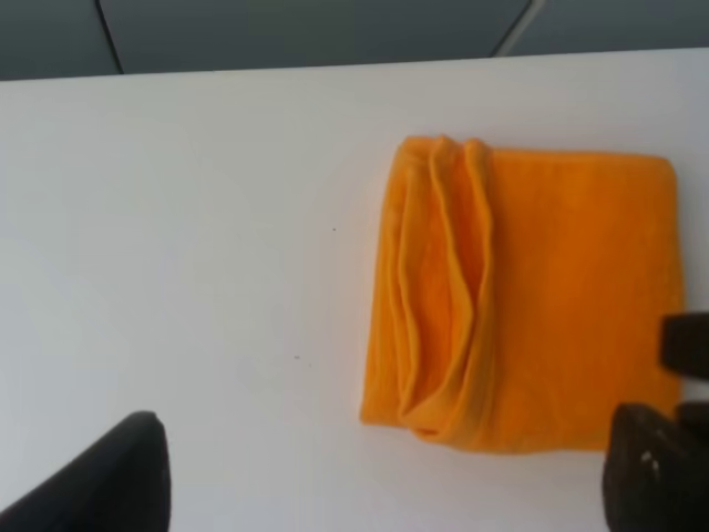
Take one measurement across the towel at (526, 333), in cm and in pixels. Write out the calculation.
True span ≈ 17.7 cm
Edges: (515, 452), (543, 152)
Apparent span = √((543 − 515)² + (452 − 152)²) = 301 px
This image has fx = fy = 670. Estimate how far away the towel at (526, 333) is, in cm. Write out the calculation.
Depth = focal length × true span / apparent span = 670 × 17.7 / 301 = 39.4 cm
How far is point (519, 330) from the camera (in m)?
0.37
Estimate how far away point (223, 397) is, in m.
0.38
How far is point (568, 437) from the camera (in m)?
0.37
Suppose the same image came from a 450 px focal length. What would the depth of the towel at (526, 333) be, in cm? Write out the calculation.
Depth = focal length × true span / apparent span = 450 × 17.7 / 301 = 26.5 cm
